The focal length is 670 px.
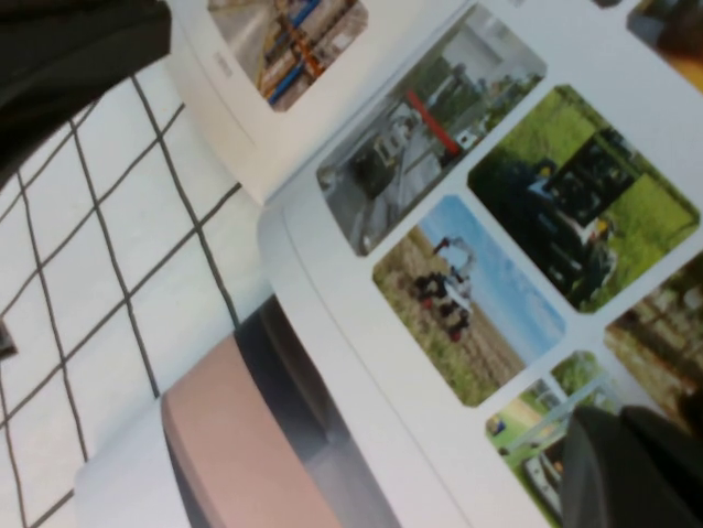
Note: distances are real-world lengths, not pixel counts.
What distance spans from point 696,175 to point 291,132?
0.140 m

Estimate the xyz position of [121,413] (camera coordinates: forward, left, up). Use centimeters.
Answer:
(25.9, 8.9, -5.8)

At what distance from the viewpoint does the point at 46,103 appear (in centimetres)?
17.4

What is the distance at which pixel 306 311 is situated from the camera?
0.170 m

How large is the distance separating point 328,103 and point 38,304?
18.0 centimetres

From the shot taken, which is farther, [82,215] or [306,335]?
[82,215]

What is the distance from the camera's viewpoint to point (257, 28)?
0.250 meters

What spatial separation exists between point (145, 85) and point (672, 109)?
0.817 feet

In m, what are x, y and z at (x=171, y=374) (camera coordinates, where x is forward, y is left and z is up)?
(0.248, 0.067, -0.041)

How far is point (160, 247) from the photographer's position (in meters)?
0.273

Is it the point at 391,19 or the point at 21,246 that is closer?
the point at 391,19

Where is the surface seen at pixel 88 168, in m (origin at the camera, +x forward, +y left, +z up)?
(0.320, 0.125, 0.045)

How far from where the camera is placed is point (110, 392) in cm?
26.6

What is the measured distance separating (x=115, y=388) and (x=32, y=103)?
131mm

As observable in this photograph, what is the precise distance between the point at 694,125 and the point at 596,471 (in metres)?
0.066

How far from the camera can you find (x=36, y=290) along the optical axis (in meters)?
0.317

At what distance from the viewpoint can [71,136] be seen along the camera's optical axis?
0.340 metres

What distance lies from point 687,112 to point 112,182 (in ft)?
0.813

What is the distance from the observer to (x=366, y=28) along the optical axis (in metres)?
0.222

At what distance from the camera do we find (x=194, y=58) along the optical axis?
0.884 feet
